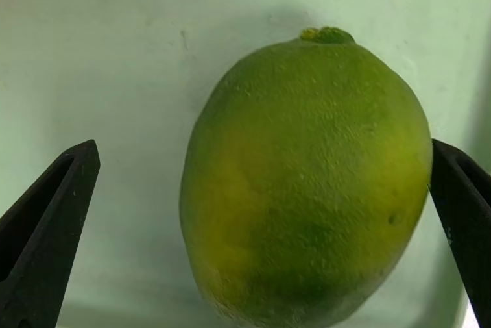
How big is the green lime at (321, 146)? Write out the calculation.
Real size ≈ 7.2 cm
Edge pixels: (225, 317), (374, 55)
Apparent size = √((374 - 225)² + (317 - 55)²) = 301 px
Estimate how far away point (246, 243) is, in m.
0.09
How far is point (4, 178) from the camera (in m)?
0.16
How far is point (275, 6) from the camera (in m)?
0.14
